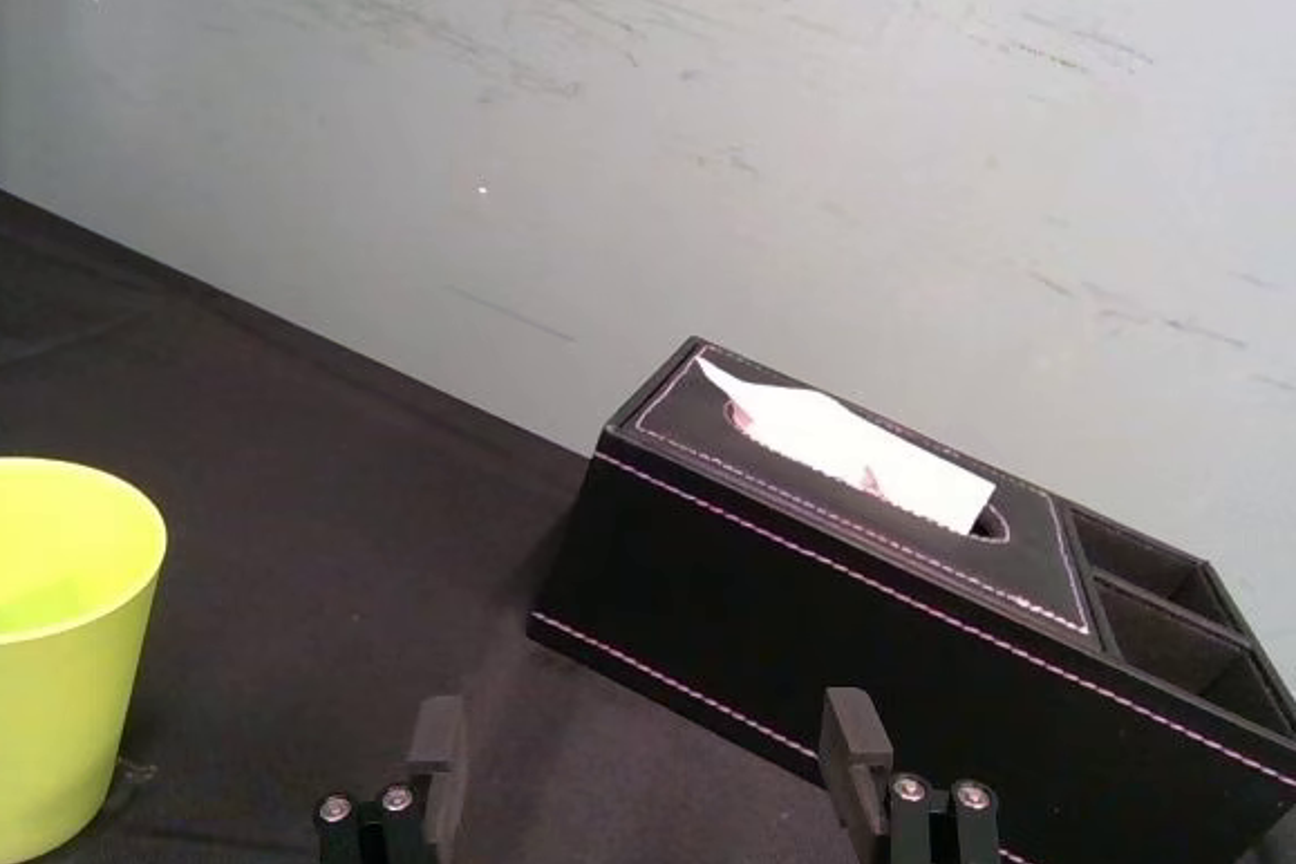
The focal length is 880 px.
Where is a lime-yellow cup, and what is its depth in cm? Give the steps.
Position in the image: (10, 569)
Opposite edges: (14, 459), (14, 862)
Size in pixels = 862 - 459 = 403 px
Physical size: about 9.5 cm
Depth = focal length * physical size / size in pixels = 880 * 9.5 / 403 = 20.7 cm
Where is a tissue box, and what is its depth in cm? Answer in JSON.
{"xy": [1050, 654], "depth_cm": 26.9}
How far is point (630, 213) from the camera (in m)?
0.68
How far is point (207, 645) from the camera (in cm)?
28.7
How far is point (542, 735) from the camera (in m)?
0.30
